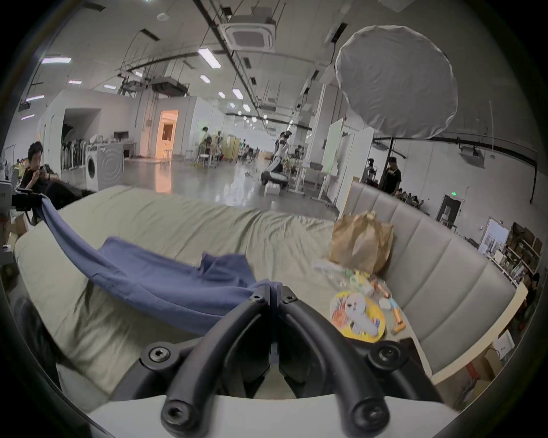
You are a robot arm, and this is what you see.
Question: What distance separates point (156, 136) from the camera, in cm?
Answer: The distance between the lens and point (156, 136) is 525.7 cm.

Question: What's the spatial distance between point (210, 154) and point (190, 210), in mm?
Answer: Point (210, 154) and point (190, 210) sit about 5232 mm from each other.

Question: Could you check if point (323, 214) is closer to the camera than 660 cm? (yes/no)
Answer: Yes.

